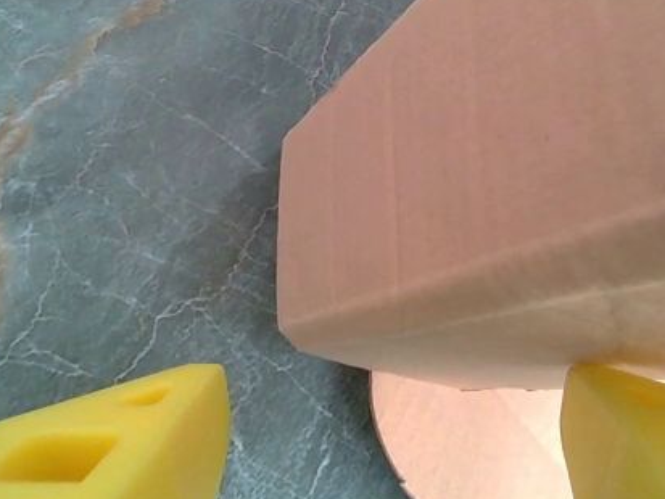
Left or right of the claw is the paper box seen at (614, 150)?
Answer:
Right
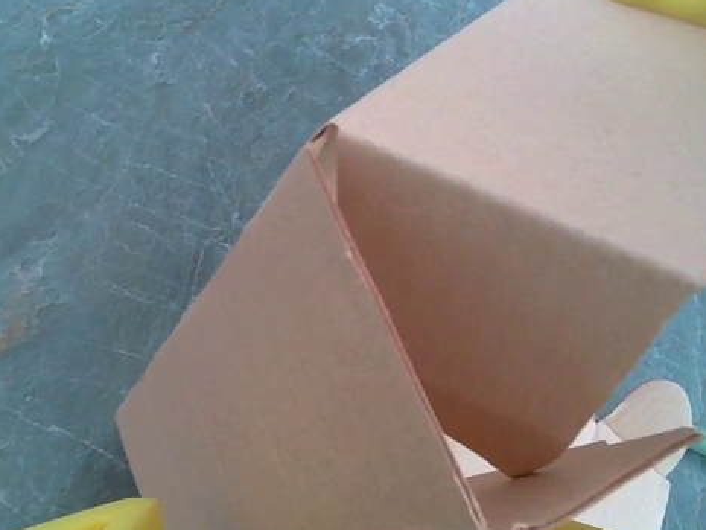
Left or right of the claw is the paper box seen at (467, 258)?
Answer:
Right
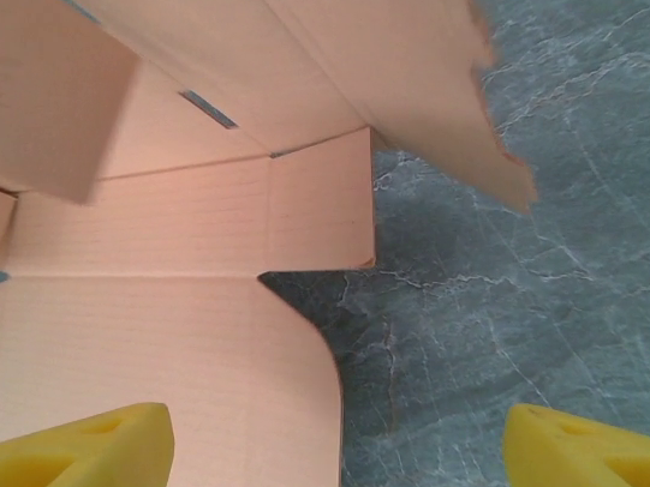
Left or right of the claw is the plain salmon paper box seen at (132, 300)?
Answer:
Left
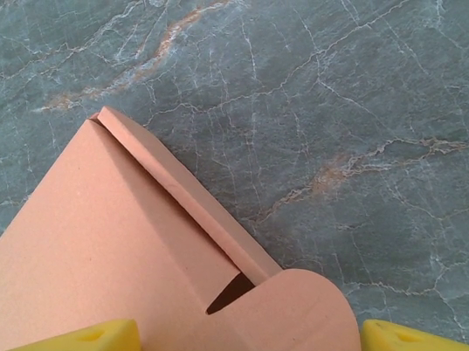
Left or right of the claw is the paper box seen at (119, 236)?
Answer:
Left
